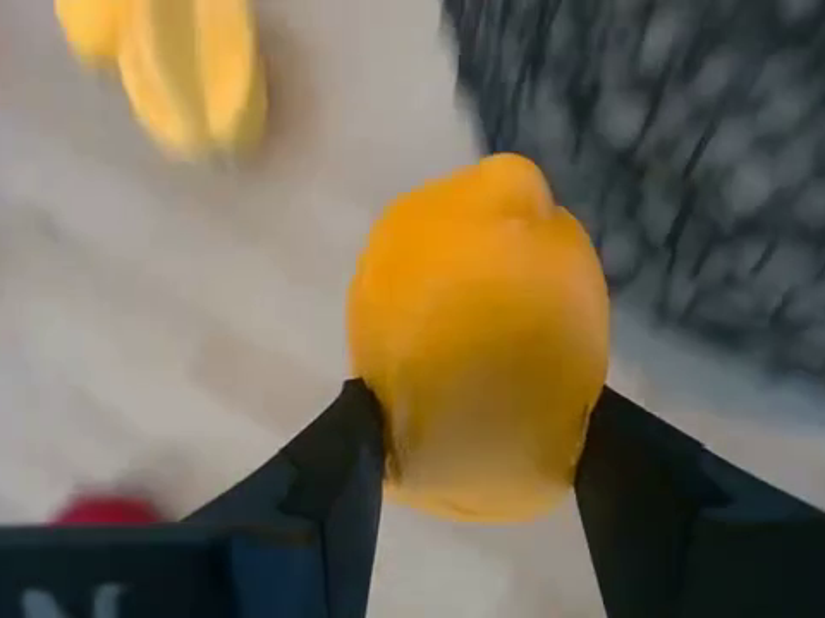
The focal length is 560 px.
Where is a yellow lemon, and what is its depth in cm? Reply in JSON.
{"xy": [476, 352], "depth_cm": 8.4}
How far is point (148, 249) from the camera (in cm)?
33.6
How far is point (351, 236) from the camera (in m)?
0.31
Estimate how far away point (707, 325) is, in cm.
27.3
